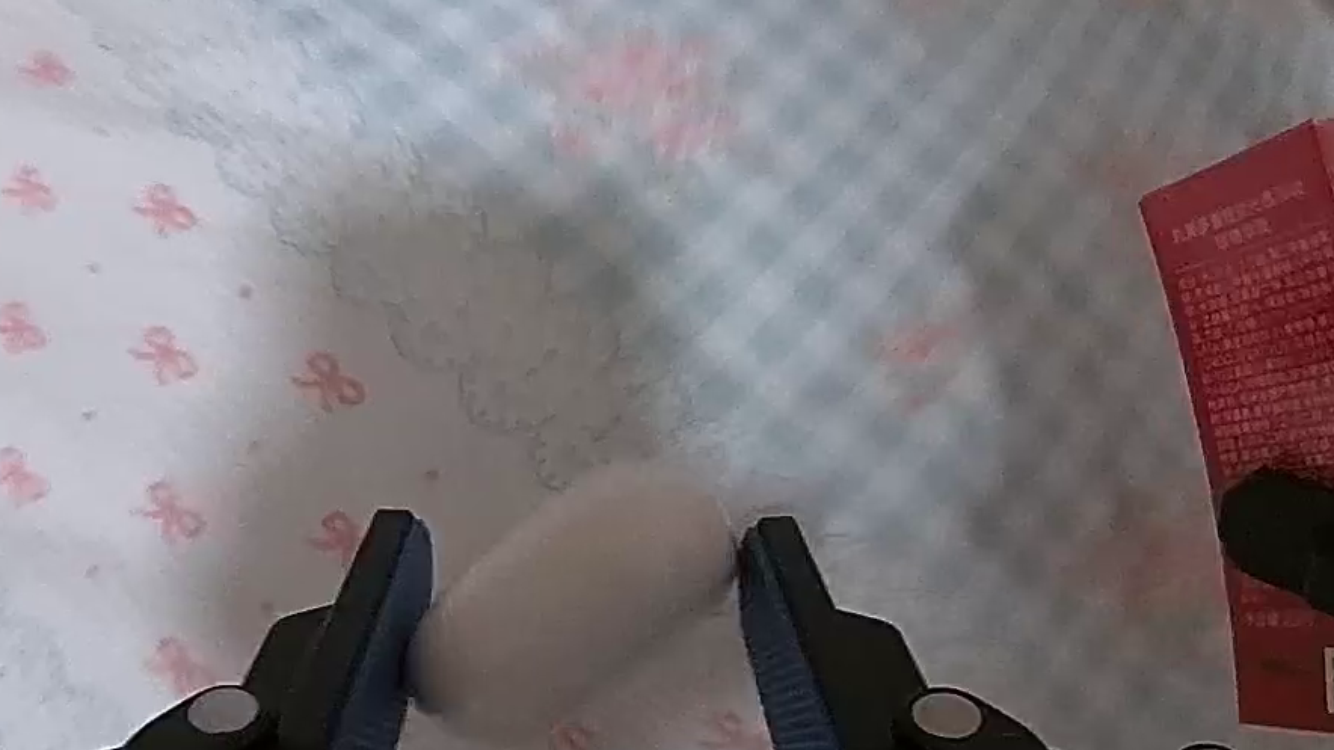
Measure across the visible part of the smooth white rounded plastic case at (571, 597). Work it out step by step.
Real size ≈ 2.2 cm
Edges: (516, 526), (629, 671)
Size in the image = √((629 - 516)² + (671 - 526)²) = 184 px
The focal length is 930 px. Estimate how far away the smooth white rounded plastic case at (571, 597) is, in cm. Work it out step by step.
Distance = focal length × real size / size in the image = 930 × 2.2 / 184 = 11.1 cm
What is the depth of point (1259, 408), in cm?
12.3
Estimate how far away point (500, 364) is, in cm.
19.7
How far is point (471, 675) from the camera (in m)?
0.10
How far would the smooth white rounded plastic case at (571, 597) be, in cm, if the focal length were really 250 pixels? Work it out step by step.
Distance = focal length × real size / size in the image = 250 × 2.2 / 184 = 3.0 cm
